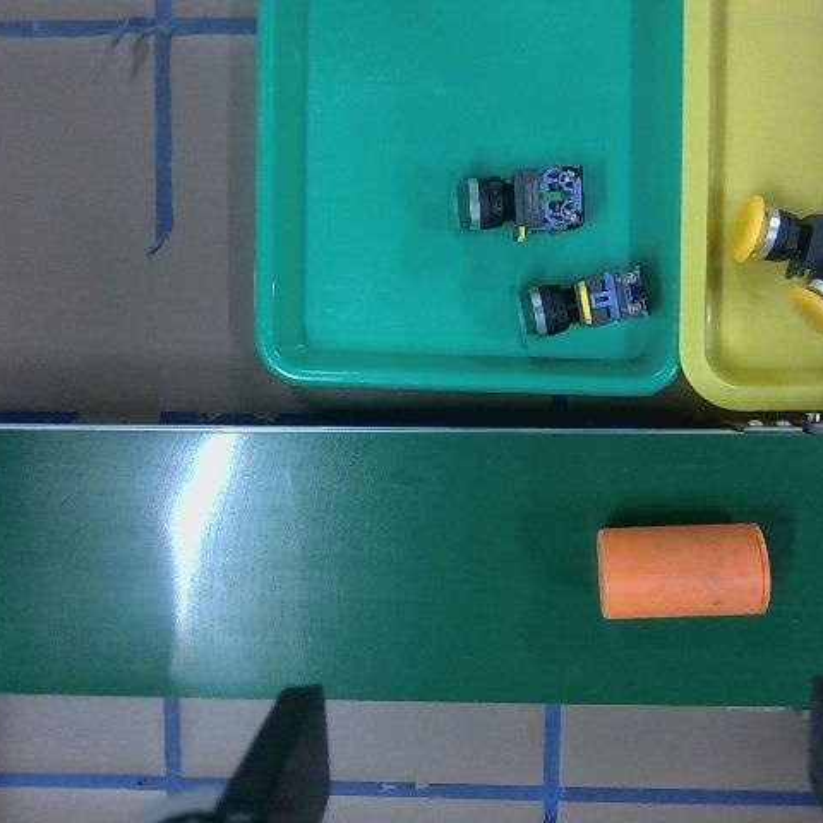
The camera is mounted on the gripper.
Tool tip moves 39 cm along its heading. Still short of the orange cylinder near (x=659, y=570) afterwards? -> nope
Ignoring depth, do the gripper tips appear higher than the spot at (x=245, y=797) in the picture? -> yep
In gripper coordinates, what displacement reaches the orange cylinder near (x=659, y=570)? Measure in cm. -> right by 6.5 cm, down by 4.9 cm, forward by 23.8 cm
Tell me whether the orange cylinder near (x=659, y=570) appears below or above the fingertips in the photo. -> above
